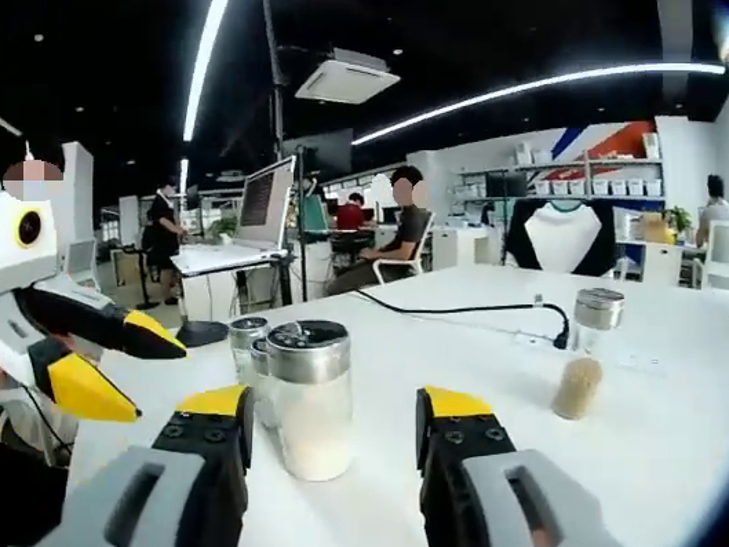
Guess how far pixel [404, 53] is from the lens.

About 265.7 cm

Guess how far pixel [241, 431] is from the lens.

About 7.5 cm

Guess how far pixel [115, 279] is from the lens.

About 402.1 cm

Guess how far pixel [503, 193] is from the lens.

About 342.5 cm

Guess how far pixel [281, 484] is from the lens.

About 17.7 cm

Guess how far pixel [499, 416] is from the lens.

About 24.9 cm

